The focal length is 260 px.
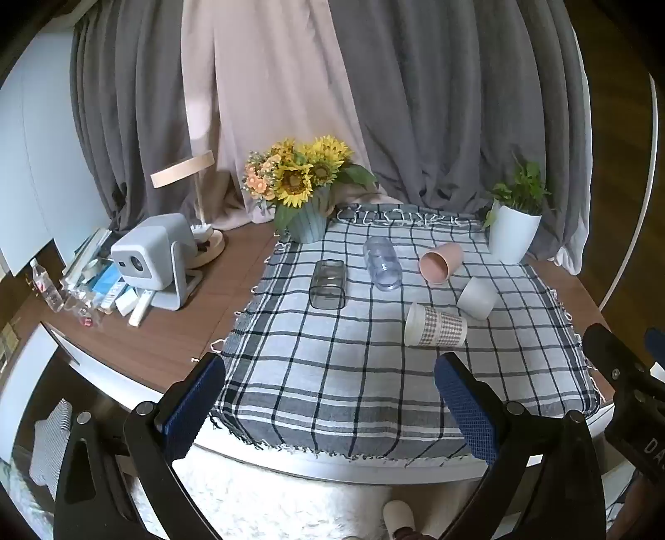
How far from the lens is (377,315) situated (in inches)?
18.04

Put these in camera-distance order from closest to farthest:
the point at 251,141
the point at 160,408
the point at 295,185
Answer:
1. the point at 160,408
2. the point at 295,185
3. the point at 251,141

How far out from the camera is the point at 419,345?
374 mm

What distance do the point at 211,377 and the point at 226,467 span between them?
3.603 feet

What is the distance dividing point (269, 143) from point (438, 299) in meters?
0.579

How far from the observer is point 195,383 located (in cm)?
8.0

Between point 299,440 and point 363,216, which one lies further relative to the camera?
point 363,216

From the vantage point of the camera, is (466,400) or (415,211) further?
(415,211)

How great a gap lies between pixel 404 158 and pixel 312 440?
67.0cm

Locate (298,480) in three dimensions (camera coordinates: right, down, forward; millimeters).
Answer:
(-122, 777, 773)

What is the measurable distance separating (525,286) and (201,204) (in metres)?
0.932

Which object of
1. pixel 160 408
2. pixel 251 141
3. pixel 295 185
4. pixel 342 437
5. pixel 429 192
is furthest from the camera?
pixel 429 192

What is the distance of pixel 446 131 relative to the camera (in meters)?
0.551

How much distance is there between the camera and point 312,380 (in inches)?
14.37

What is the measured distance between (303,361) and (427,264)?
1.075 feet

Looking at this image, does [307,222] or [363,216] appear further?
[363,216]

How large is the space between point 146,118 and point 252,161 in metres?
0.500

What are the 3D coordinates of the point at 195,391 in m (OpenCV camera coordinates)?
(-0.049, 0.040, 0.077)

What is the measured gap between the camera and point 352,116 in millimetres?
606

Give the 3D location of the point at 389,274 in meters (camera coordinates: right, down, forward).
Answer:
(0.116, -0.015, 0.487)

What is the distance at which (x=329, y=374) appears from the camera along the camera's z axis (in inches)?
14.56

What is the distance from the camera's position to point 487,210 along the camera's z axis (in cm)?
65.9

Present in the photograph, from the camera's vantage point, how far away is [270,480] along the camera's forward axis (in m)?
0.772
